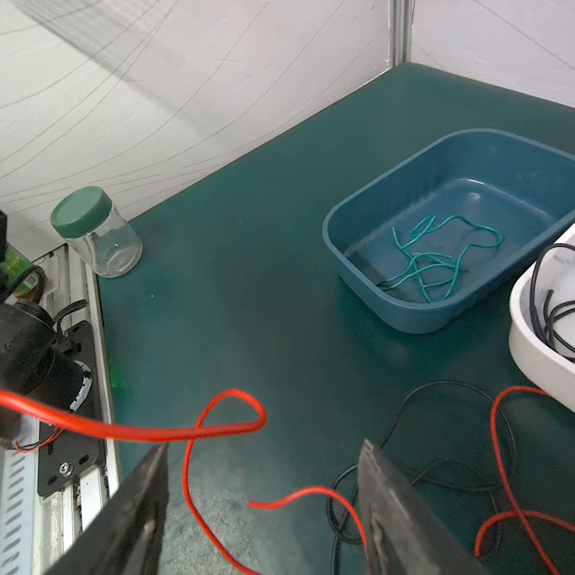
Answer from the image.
Input: If this image were projected onto a see-through screen, is the green-lidded jar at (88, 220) on the left or right for viewers on the projector's side?
Output: left
Input: Panning which way, right or left, would be sensible if you want the green-lidded jar centred in the shot?
Output: left
